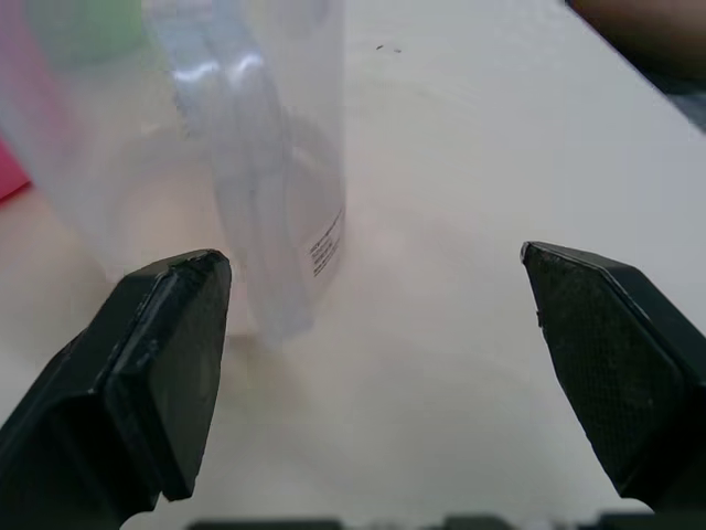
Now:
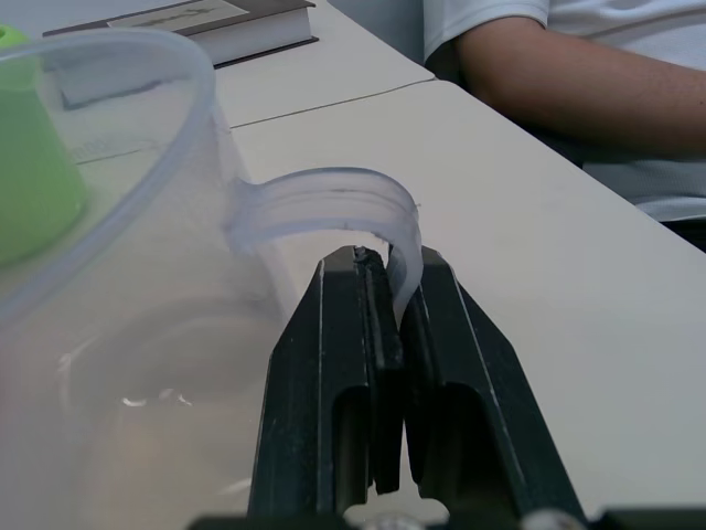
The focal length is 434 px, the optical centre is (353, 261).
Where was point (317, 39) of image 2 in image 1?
out of view
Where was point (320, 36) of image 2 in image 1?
out of view
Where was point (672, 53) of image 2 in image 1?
out of view
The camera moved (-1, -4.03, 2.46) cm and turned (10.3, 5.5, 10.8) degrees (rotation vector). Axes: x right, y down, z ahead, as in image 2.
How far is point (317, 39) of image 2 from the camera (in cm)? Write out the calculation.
Same point in image 1: out of view, so can't triangulate
Depth by eye ≈ 48.5 cm
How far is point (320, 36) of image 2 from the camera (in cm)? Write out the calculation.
Same point in image 1: out of view, so can't triangulate
Depth by eye ≈ 49.1 cm
